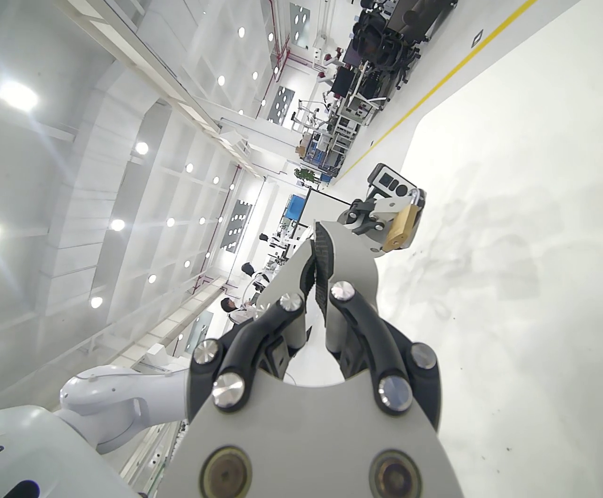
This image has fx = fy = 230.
Which one is less deep in the scene, point (x=381, y=65) or point (x=517, y=57)? Answer in a sentence.

Point (x=517, y=57) is nearer the lens.

Range to the lock at (x=401, y=224)? Answer in a sentence.

The lock at (x=401, y=224) sits about 21.3 cm away.

Please compare point (x=374, y=332) and point (x=233, y=182) and say which is nearer to the camera. Answer in a sentence.

Point (x=374, y=332) is closest.

